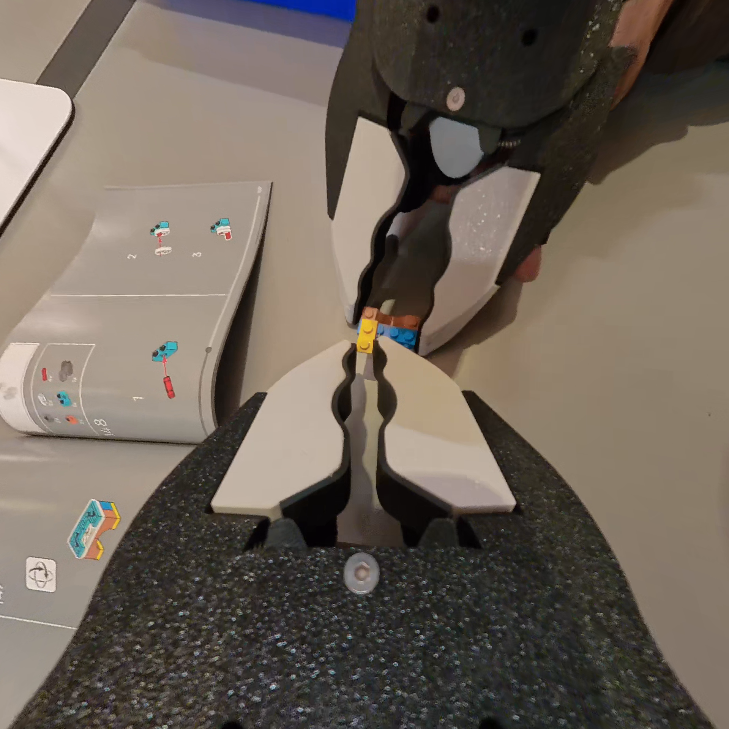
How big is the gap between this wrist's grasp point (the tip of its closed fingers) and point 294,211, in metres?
0.121

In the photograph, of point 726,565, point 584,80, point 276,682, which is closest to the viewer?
point 276,682

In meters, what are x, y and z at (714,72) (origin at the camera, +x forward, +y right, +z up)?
(0.196, 0.224, 0.187)

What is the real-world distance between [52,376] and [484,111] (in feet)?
0.751

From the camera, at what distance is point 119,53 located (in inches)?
10.28

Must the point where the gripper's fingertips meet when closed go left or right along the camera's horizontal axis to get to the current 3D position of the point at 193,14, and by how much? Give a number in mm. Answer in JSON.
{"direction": "left", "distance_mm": 147}

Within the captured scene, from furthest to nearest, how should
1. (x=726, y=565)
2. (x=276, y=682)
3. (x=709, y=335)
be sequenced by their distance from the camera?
(x=709, y=335) → (x=726, y=565) → (x=276, y=682)

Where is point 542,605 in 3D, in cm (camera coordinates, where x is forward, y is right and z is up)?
(4.6, 2.7, -3.6)

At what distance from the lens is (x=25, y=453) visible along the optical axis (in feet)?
0.532

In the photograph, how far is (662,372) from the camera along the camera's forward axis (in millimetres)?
158

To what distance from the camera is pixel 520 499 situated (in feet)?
0.213

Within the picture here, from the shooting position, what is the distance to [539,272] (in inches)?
7.00

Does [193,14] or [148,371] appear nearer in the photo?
[148,371]

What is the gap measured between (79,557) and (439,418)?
0.181 meters

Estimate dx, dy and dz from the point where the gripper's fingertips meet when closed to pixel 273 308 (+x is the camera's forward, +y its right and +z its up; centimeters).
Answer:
(4.6, -5.6, 2.6)

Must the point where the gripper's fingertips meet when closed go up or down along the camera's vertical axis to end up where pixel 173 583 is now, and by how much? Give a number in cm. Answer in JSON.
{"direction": "down", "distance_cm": 4.6}

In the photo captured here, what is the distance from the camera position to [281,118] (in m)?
0.226

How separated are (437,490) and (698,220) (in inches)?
9.18

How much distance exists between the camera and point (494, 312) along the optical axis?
6.89 inches

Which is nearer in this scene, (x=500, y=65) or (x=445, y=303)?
(x=500, y=65)

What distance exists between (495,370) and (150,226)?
0.244 metres

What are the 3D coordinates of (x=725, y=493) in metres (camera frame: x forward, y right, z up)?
(0.143, 0.168, -0.060)

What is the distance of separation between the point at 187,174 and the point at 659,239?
0.308 metres

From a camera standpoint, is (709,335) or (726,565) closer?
(726,565)

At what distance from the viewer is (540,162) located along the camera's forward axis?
0.104 m

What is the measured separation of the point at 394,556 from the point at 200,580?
3.1cm

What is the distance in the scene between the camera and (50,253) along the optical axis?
21.8cm
